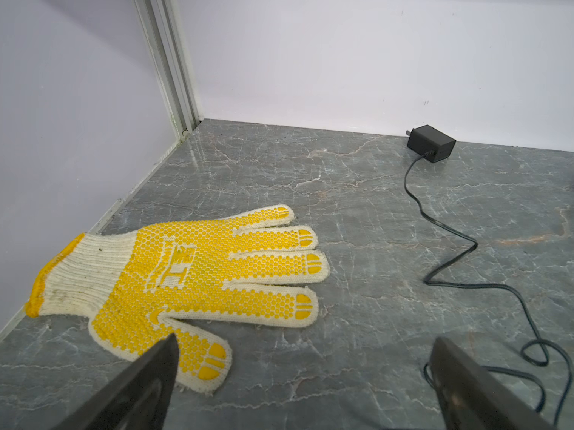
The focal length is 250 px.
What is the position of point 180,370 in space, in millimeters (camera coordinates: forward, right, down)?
(176, -71, 97)

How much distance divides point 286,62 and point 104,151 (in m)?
0.274

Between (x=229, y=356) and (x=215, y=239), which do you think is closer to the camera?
(x=229, y=356)

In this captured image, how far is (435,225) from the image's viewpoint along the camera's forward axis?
0.264m

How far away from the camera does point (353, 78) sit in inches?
14.87

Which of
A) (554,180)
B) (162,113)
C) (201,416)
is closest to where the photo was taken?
(201,416)

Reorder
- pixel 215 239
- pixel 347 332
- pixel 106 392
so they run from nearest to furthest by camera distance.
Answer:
pixel 106 392
pixel 347 332
pixel 215 239

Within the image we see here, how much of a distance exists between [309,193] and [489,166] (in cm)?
25.2

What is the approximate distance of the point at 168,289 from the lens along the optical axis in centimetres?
21.4

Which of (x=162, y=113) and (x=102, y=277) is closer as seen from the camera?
(x=102, y=277)

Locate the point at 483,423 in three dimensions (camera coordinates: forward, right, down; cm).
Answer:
(6.8, 5.3, 5.3)

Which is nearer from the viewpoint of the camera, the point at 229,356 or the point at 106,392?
the point at 106,392

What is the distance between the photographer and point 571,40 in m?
0.304

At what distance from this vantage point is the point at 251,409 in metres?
0.165

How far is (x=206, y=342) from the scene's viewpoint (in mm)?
187

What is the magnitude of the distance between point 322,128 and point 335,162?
109 millimetres

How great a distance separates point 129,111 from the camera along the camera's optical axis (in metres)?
0.358

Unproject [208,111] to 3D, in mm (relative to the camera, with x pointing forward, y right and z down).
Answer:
(453, -137, -172)

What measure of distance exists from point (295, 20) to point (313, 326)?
0.364m

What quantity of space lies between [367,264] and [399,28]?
0.997 feet

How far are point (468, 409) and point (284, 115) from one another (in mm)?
420

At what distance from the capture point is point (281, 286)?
8.73 inches

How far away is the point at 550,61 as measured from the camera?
32.0cm
